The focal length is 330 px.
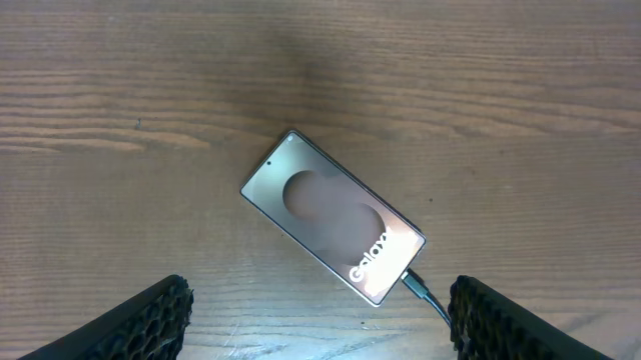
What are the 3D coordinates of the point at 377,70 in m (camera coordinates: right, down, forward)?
(0.055, -0.112, 0.332)

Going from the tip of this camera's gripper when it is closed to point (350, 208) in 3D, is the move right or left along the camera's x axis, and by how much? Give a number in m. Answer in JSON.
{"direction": "right", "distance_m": 0.025}

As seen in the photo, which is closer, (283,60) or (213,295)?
(213,295)

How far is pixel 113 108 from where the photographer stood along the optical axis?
30.2 centimetres

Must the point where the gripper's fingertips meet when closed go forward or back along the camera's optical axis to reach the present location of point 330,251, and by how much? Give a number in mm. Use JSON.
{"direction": "forward", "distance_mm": 193}

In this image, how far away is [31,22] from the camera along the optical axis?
309 millimetres

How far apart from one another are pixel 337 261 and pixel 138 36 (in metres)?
0.289

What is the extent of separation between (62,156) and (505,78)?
440mm

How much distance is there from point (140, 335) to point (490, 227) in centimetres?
31.3

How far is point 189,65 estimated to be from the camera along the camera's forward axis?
1.034 ft

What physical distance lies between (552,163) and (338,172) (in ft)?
0.734

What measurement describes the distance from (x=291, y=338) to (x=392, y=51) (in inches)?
11.58

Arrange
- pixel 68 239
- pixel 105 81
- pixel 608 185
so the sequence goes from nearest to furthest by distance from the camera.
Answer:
pixel 68 239
pixel 105 81
pixel 608 185

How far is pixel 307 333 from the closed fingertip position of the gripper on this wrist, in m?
0.213

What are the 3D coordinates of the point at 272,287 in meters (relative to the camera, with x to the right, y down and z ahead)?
(-0.044, 0.095, 0.287)

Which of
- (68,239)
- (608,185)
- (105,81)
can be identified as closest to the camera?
(68,239)

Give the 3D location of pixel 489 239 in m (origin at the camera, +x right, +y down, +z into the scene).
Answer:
(0.160, 0.057, 0.311)

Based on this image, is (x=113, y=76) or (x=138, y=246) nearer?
(x=138, y=246)

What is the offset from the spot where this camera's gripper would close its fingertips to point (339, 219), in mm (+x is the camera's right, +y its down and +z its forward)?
(15, 2, 198)

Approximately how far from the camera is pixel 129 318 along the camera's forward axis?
7.1 centimetres

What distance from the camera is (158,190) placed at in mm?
292

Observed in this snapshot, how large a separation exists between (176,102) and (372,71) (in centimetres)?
19.4

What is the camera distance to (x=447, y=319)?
11.59 inches

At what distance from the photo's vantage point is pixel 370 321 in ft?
0.948

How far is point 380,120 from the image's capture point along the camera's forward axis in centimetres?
32.2

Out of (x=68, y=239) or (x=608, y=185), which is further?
(x=608, y=185)

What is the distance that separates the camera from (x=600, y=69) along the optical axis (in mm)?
356
